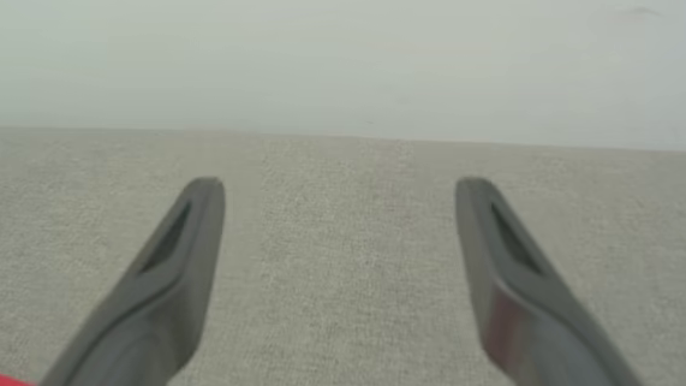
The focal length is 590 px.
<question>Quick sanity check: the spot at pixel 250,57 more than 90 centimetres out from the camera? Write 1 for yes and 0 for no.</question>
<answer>0</answer>
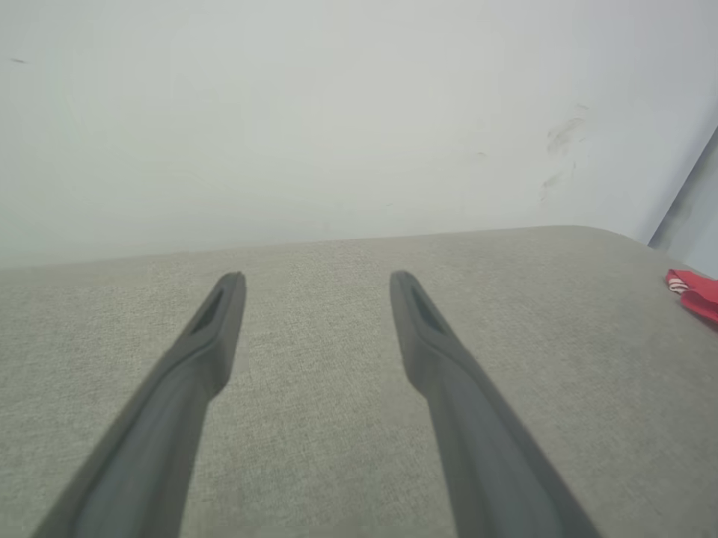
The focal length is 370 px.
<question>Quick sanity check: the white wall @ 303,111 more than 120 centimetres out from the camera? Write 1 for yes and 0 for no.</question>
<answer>0</answer>
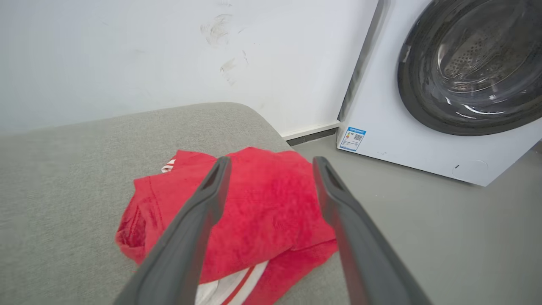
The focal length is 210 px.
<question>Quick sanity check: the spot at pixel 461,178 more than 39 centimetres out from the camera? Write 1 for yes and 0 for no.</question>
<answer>1</answer>
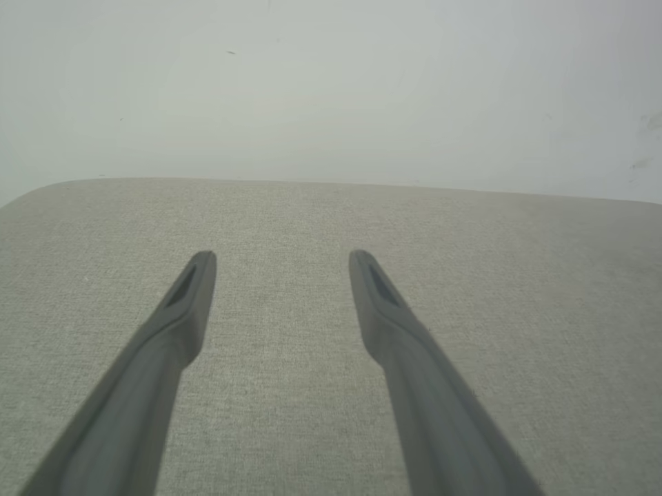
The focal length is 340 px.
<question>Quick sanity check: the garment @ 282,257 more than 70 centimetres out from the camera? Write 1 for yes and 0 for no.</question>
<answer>0</answer>
